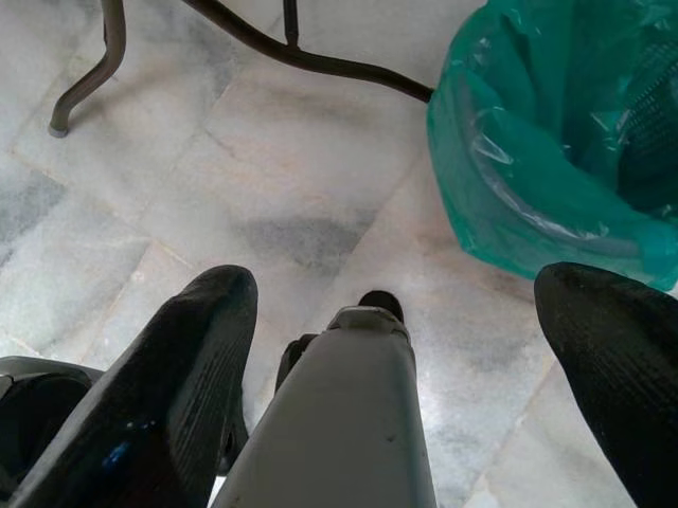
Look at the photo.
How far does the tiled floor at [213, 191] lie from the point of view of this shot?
I'd say 0.67m.

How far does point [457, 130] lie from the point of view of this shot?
I'd say 0.38m.

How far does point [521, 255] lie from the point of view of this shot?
I'd say 0.39m.

